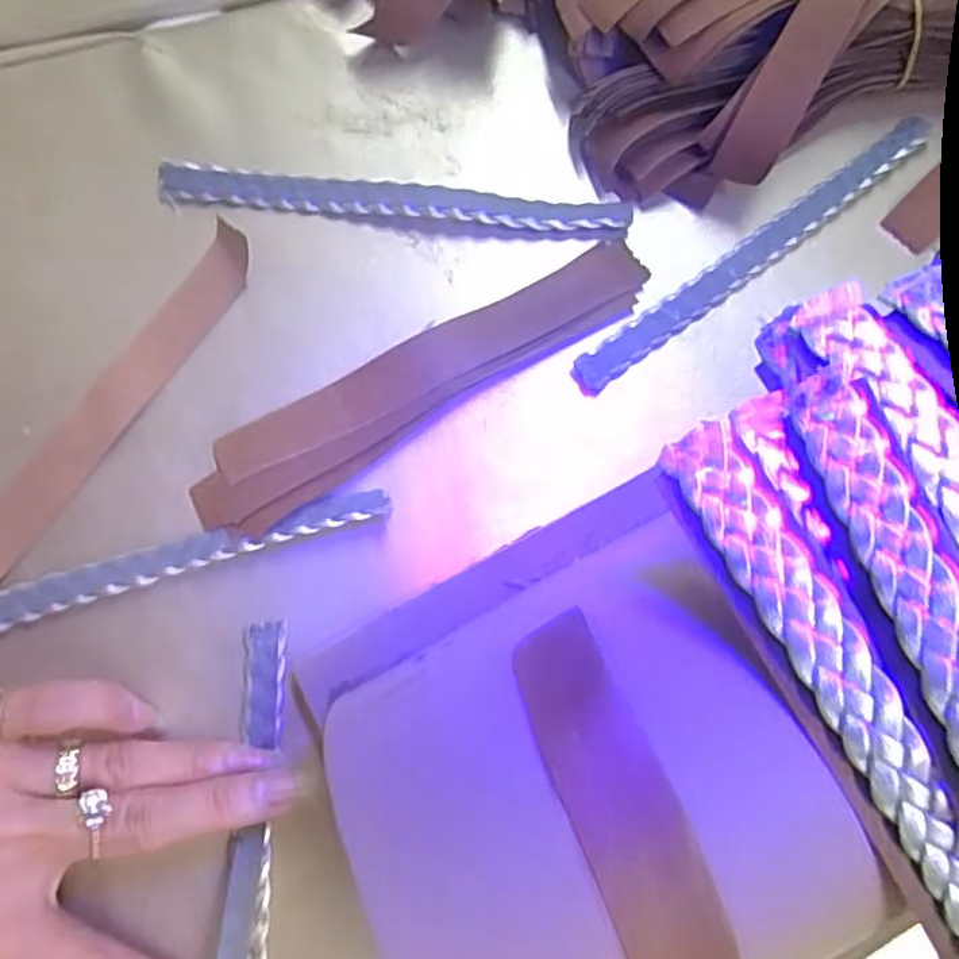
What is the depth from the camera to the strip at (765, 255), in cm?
29.2
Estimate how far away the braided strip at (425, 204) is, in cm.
29.3
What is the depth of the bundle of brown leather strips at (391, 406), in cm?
27.8
